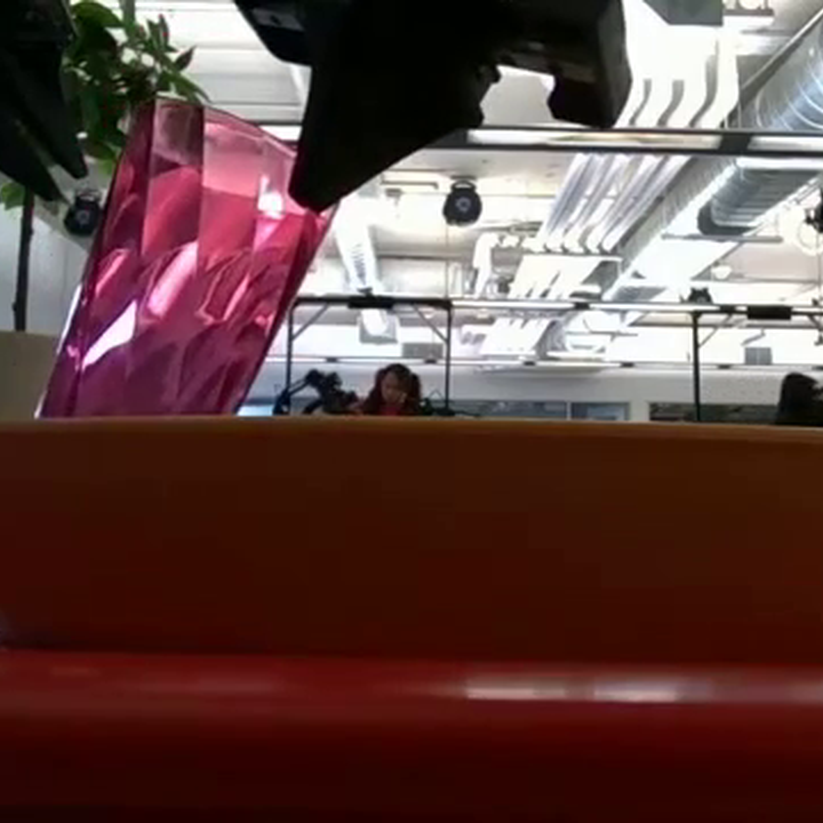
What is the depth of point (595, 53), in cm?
24.8
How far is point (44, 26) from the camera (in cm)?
41.1
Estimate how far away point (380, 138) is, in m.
0.29
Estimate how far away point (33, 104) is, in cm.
40.8
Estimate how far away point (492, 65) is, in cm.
29.9
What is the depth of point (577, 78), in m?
0.29
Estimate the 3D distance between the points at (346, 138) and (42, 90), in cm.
24.4
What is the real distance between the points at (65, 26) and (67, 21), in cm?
0.6
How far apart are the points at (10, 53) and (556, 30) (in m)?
0.30
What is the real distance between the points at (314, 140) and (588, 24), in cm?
10.9
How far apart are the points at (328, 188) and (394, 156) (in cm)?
3.3
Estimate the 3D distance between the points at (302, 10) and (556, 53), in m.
0.10
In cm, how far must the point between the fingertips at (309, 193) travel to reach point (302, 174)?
0.7
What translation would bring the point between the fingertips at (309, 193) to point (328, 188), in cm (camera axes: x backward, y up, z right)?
0.1, 0.1, 0.7
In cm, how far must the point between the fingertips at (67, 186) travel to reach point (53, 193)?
1.1
